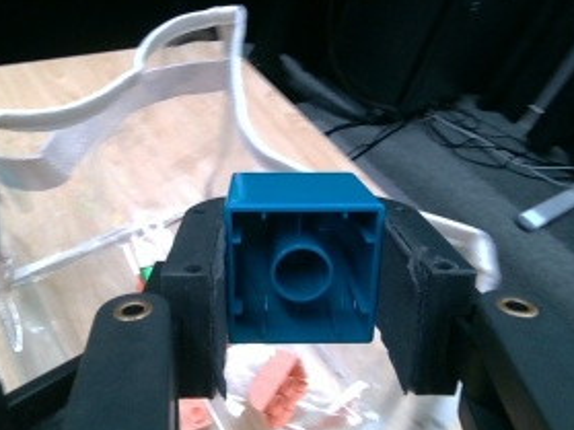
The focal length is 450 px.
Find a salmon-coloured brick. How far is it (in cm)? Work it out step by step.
Location: (278, 389)
Edge pixels: (262, 418), (295, 357)
Size in pixels = √((295 − 262)² + (418 − 357)²) = 69 px
Actual size ≈ 4.4 cm
Depth = focal length × actual size ÷ size in pixels = 450 × 4.4 ÷ 69 = 28.7 cm
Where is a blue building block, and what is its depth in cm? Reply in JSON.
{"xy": [278, 227], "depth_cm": 9.4}
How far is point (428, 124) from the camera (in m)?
1.853
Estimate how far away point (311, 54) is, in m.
1.677
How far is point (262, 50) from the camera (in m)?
1.646
